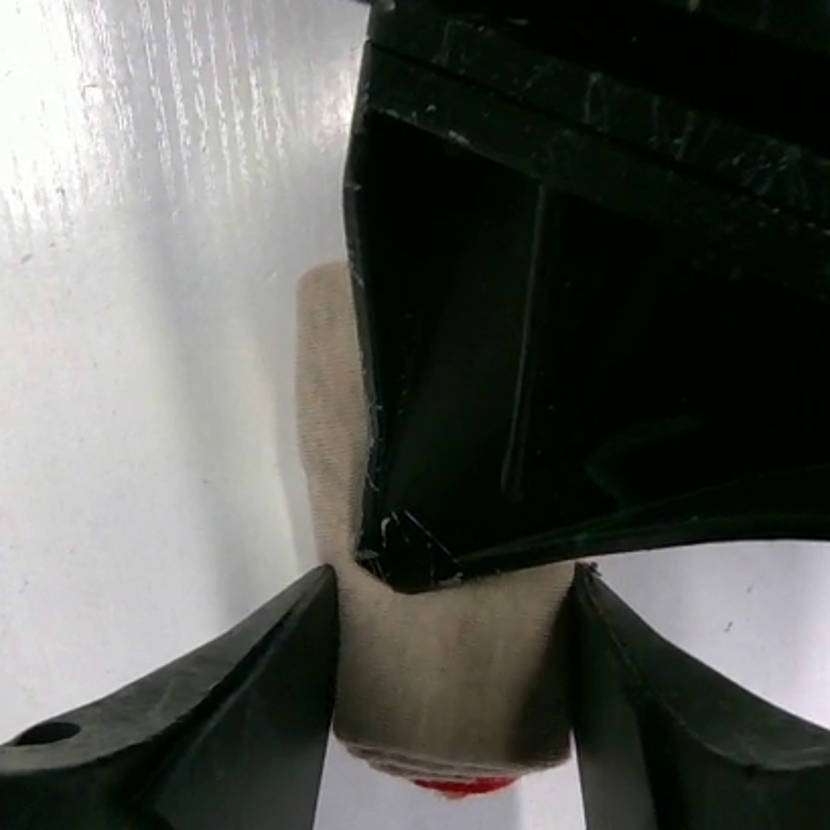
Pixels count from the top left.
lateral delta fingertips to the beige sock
1 mm right

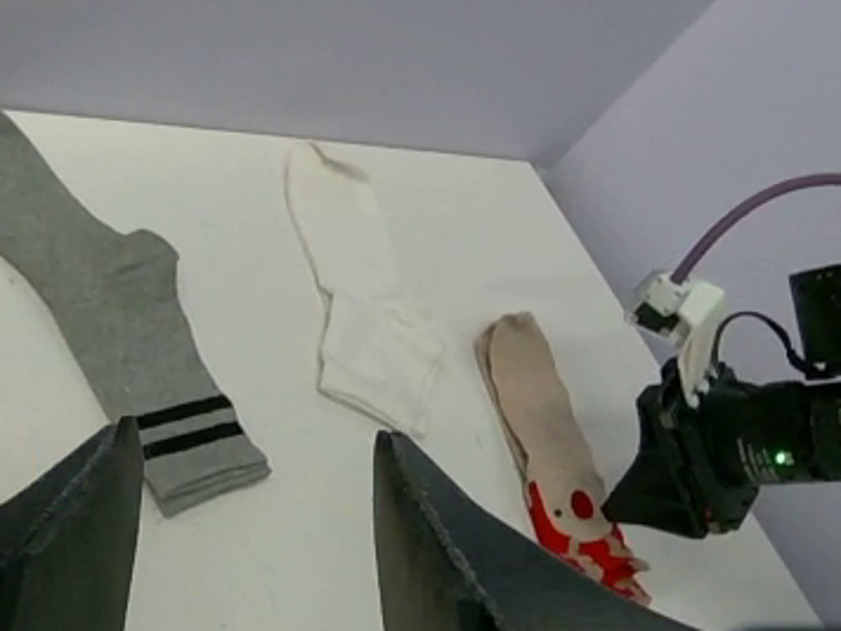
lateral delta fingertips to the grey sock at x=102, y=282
116 mm left

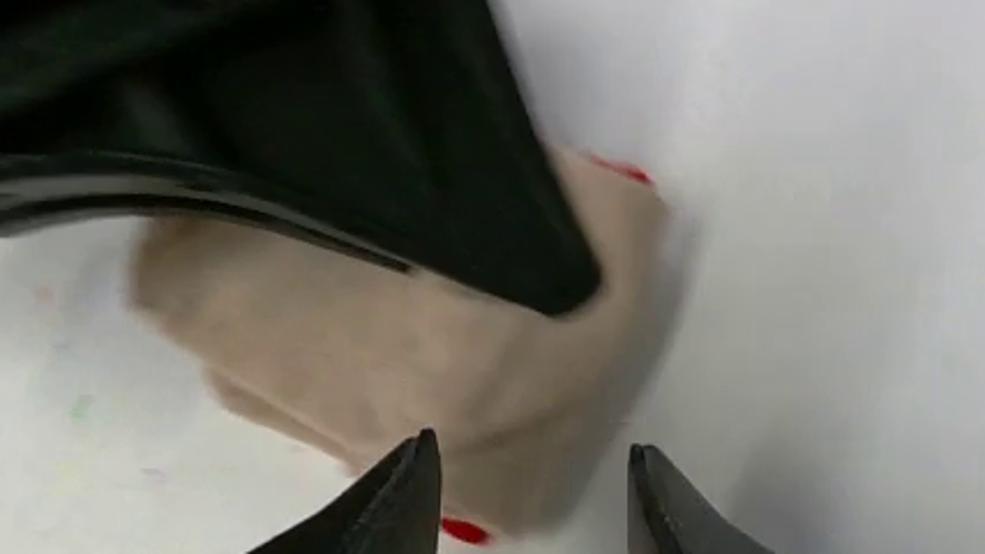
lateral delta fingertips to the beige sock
46 mm left

